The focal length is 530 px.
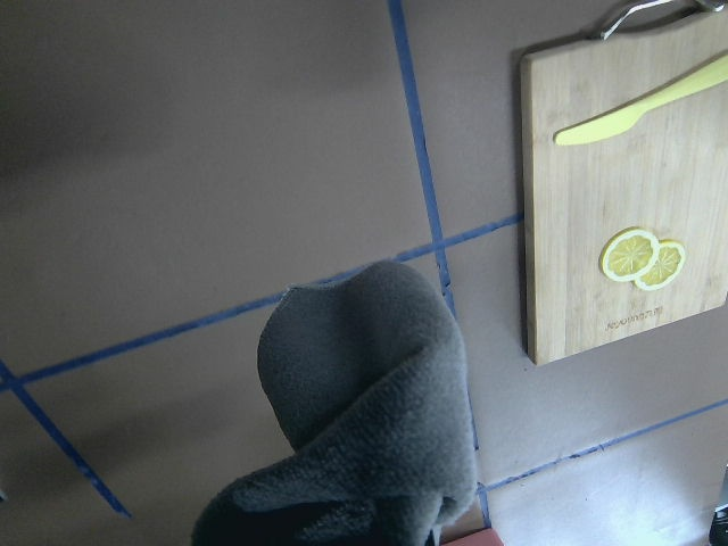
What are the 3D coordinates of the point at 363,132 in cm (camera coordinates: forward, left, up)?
(42.1, 0.1, 11.4)

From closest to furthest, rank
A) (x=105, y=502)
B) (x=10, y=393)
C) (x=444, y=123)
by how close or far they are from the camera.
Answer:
(x=444, y=123) < (x=10, y=393) < (x=105, y=502)

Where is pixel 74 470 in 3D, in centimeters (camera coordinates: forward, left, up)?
(52.4, 28.8, -19.3)

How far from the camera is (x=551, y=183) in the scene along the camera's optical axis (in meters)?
0.469

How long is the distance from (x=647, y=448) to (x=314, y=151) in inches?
25.69

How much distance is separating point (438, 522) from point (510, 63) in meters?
0.368

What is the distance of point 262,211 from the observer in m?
0.435

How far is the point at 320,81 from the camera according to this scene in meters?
0.394

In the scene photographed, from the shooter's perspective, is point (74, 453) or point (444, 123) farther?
point (74, 453)

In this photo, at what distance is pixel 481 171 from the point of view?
464 mm

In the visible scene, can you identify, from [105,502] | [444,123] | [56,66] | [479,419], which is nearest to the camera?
[56,66]

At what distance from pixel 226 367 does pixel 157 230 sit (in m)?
0.154

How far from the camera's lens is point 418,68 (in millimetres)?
406

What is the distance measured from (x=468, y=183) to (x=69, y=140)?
1.031 feet

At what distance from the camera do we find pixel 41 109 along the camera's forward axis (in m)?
0.359

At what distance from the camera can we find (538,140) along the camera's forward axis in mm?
444

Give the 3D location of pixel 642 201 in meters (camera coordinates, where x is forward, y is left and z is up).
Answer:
(0.502, -0.264, 0.071)

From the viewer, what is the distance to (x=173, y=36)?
357mm

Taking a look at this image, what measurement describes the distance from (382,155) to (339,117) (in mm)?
48

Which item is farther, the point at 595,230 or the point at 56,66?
the point at 595,230

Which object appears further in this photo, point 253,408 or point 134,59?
point 253,408

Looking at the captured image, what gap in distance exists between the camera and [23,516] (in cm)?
53.9

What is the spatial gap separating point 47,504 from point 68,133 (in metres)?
0.391
